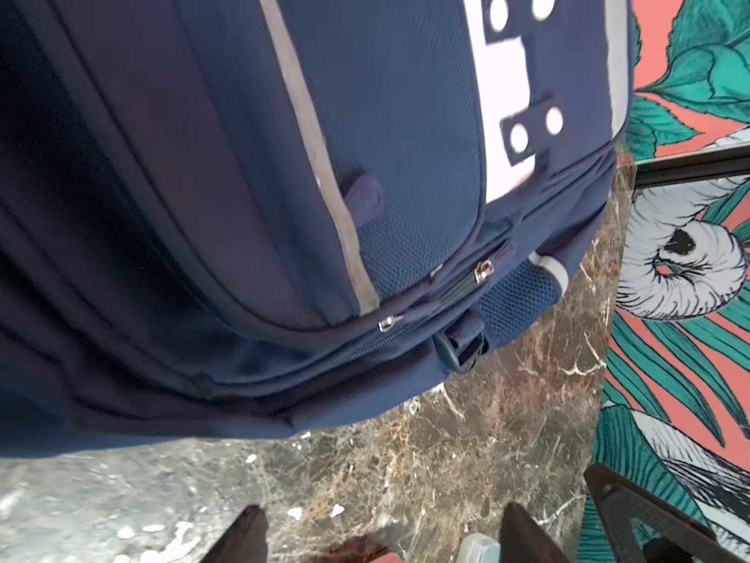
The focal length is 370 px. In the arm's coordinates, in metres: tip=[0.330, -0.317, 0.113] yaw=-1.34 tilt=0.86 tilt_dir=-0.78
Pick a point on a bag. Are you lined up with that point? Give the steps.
Bag: pixel (207, 197)
Spot straight below the gripper: (228, 431)
Gap right in the picture: about -0.026 m
Gap up in the picture: about 0.080 m
Picture right, in the arm's axes = (cos(yaw), sin(yaw)) = (cos(-1.34), sin(-1.34)) = (0.229, -0.973)
Picture up, in the arm's axes = (-sin(yaw), cos(yaw)) = (0.973, 0.229)
Move = gap right * picture right + gap up * picture up = -0.026 * (0.229, -0.973) + 0.080 * (0.973, 0.229) = (0.072, 0.044) m
New position = tip + move = (0.330, -0.317) + (0.072, 0.044) = (0.402, -0.273) m
Length of the move = sqrt(0.072^2 + 0.044^2) = 0.084 m
Lined up (within 0.02 m)? 0.084 >= 0.02, so no
